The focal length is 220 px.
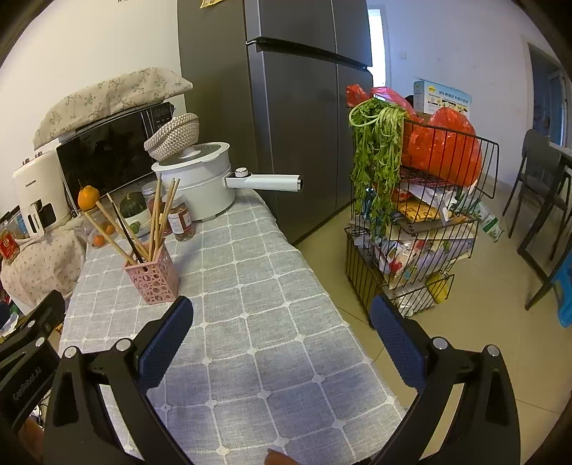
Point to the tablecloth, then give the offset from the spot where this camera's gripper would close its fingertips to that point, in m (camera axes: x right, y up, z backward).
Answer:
[268, 339], offset (-0.021, -0.117, -0.174)

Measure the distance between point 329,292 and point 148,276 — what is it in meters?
0.604

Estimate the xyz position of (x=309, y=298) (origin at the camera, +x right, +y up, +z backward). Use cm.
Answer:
(4.7, -10.4, -36.2)

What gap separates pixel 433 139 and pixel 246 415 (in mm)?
464

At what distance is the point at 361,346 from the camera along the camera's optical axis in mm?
275

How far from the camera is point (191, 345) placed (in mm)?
298

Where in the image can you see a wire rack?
[422, 222]

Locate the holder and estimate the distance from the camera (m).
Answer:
(153, 277), 0.338 m

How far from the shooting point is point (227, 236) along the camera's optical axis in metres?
0.534

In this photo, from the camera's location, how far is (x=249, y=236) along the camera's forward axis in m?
0.524

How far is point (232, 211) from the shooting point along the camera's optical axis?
2.045ft

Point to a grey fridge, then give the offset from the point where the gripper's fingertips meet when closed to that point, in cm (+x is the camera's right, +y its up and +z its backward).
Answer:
(286, 107), offset (1.2, 45.3, -49.3)

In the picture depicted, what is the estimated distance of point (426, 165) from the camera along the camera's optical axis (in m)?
0.295

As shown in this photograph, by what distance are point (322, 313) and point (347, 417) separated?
0.174 m

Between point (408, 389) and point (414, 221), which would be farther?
point (408, 389)

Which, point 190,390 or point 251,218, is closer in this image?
point 190,390

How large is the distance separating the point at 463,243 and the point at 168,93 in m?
1.001

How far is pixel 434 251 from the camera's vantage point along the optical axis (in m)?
0.419

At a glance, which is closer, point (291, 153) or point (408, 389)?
point (408, 389)

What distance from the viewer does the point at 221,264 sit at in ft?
1.491

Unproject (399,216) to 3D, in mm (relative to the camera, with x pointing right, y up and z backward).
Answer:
(225, 39, -379)
